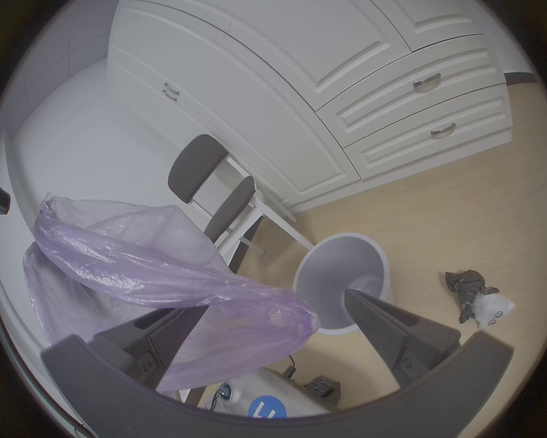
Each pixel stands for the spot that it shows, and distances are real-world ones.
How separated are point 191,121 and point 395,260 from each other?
3.645ft

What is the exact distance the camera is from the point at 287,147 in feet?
2.065

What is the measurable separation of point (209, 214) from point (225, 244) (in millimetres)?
401

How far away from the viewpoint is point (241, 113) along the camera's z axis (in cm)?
55.2

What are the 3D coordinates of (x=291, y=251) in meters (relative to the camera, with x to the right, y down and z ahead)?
(0.103, 0.181, 0.824)

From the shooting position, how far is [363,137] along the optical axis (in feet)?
1.527

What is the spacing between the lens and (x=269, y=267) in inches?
35.19

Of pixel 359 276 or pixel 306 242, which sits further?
pixel 306 242

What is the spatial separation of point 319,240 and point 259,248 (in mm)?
467

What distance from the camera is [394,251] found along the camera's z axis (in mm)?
411

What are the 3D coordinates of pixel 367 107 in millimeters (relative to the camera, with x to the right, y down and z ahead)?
(314, -377, 371)

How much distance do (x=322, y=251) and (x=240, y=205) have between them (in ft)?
0.944

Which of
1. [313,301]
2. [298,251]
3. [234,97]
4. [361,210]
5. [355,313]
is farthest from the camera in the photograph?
[298,251]

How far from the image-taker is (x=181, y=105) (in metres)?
0.572

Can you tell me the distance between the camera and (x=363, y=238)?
0.290 meters

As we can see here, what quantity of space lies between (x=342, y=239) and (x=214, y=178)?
97.0 centimetres

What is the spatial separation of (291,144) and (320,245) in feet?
1.538

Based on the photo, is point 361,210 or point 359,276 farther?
point 361,210

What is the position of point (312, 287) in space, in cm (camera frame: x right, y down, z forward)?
(10.7, 18.8, 38.6)

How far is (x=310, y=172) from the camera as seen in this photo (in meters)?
0.700

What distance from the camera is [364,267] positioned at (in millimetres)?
395

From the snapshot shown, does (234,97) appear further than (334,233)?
No

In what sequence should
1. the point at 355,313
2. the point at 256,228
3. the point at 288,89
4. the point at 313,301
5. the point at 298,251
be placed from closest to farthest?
the point at 355,313
the point at 313,301
the point at 288,89
the point at 298,251
the point at 256,228
